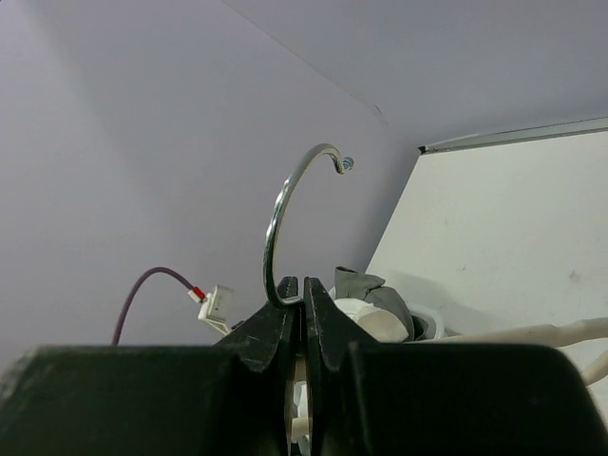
In this photo, of the point at (39, 148) and the point at (243, 282), the one closer to the camera is the point at (39, 148).
The camera sees the point at (605, 283) at a depth of 50.0 centimeters.
The camera is separated from the point at (351, 265) by 100.5 centimeters.
Relative to the camera, the point at (232, 153) is deeper than the point at (460, 298) by 16.6 centimeters.
The point at (91, 85) lies at roughly 72.3 centimeters from the camera.
